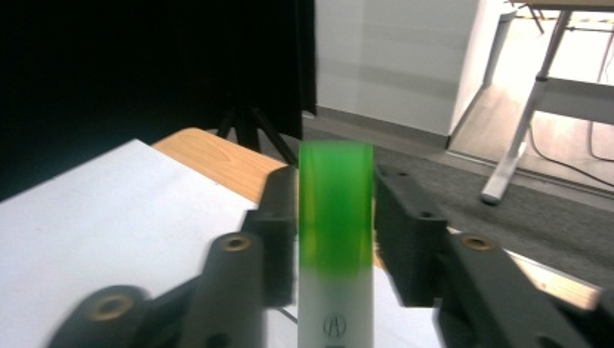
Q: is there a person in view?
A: No, nobody in view.
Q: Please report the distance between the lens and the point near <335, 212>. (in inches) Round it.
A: Maybe 3 in.
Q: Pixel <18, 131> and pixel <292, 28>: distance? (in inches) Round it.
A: I get 28 in.
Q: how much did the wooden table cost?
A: Can't tell the table's price from a photo.
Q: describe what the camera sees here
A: A blurry green and white object sits between two dark gripper fingers, above a wooden table with a white sheet on it, with grey carpet and a table leg in the background.
